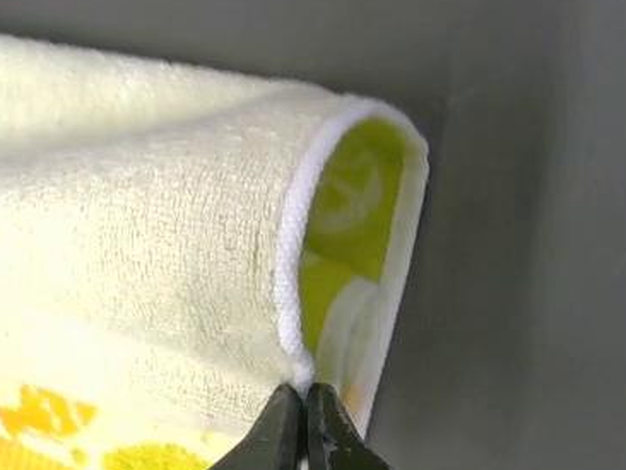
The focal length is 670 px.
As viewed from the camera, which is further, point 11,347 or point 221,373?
point 11,347

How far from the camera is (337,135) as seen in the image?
0.456 feet

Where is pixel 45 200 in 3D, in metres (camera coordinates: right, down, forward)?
(-0.061, -0.008, 0.156)

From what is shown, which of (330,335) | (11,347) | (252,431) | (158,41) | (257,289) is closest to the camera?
(252,431)

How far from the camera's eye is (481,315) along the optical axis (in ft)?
0.550

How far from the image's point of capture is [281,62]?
0.609 feet

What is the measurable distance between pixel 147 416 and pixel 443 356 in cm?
7.8

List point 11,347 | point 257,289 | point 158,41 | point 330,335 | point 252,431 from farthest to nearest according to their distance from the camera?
1. point 158,41
2. point 11,347
3. point 330,335
4. point 257,289
5. point 252,431

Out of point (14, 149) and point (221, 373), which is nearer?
point (221, 373)

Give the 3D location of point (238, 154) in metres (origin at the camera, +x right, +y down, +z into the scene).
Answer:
(-0.015, -0.017, 0.143)

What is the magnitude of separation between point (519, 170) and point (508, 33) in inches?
1.26

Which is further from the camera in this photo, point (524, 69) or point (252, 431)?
point (524, 69)

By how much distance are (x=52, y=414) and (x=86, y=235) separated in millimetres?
94

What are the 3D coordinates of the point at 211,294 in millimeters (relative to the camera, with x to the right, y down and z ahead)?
(-21, 13, 140)

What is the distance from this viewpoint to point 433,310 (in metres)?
0.173

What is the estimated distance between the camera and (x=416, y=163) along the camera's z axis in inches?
6.58

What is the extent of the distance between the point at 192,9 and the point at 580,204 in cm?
11.8

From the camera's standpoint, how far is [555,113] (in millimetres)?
159

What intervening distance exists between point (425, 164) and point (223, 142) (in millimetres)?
51

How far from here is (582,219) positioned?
15.7 cm

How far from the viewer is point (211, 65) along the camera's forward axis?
0.194m

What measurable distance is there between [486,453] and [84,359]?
0.347 feet

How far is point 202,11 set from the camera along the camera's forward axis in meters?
0.194
